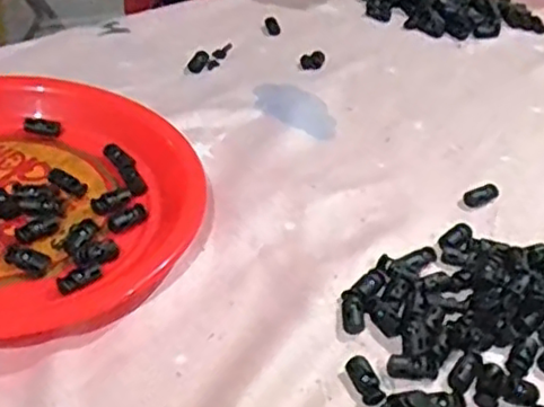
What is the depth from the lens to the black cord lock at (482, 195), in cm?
54.6
